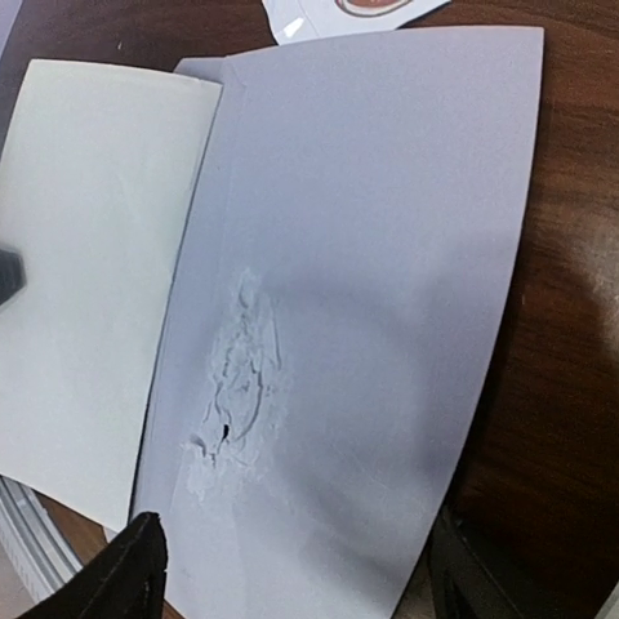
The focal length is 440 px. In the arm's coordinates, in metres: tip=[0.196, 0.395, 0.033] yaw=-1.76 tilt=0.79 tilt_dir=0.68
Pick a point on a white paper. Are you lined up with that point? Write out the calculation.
White paper: pixel (298, 19)
Going straight down, the gripper lands at: (344, 513)
Offset right in the picture ≈ -0.009 m
Offset up in the picture ≈ 0.150 m
Picture right, in the arm's axes = (cos(yaw), sin(yaw)) = (cos(-1.76), sin(-1.76)) = (-0.188, -0.982)
Picture up, in the arm's axes = (-sin(yaw), cos(yaw)) = (0.982, -0.188)
Move = offset right · picture right + offset up · picture up = -0.009 · (-0.188, -0.982) + 0.150 · (0.982, -0.188) = (0.149, -0.019) m
Target = tip + move = (0.196, 0.395) + (0.149, -0.019) = (0.345, 0.376) m
Distance to move = √(0.149² + (-0.019)²) = 0.150 m
Lined up (within 0.02 m)? 0.150 ≥ 0.02, so no
